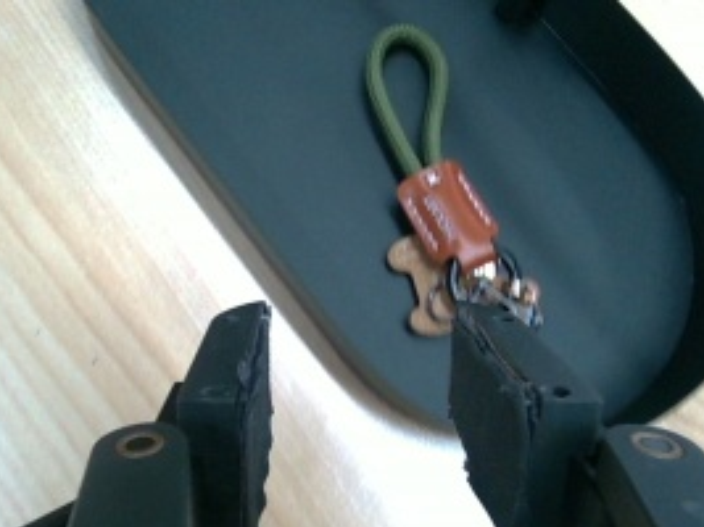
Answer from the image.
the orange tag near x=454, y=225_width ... 2.6 centimetres.
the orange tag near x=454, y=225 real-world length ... 3.8 centimetres.
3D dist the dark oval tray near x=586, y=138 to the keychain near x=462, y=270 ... 7.9 centimetres.
